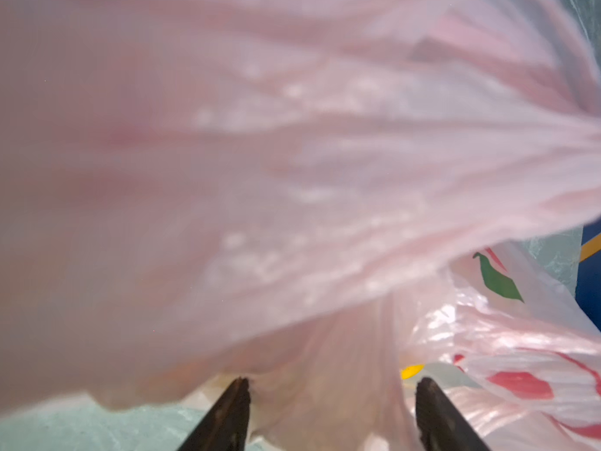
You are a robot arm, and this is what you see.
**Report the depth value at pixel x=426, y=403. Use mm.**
83mm

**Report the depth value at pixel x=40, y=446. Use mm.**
198mm

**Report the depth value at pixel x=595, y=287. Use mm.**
434mm

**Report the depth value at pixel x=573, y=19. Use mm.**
320mm

